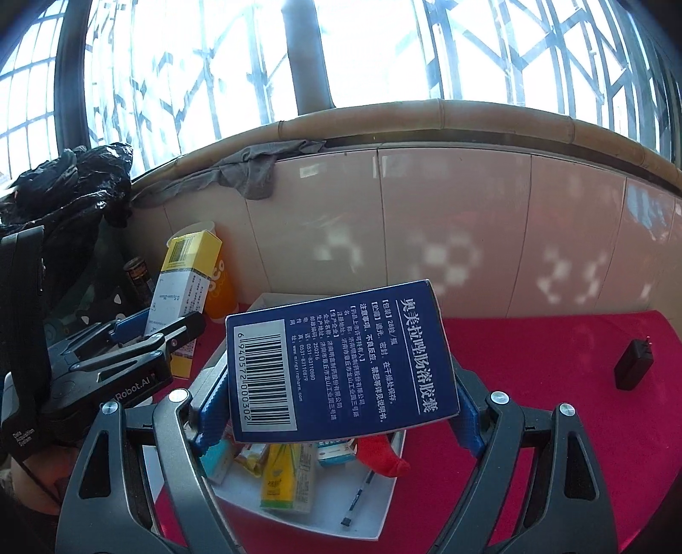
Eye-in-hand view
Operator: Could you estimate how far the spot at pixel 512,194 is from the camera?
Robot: Roughly 26.6 cm from the viewpoint.
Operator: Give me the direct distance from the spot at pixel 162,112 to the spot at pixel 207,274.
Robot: Somewhere around 66.0 cm.
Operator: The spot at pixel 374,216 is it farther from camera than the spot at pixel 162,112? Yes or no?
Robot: no
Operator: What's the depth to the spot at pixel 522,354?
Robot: It's about 29.0 cm away.
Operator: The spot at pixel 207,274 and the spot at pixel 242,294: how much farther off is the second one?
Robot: 27.8 cm more distance.
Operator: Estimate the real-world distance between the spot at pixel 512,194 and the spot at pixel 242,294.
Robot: ~46.7 cm
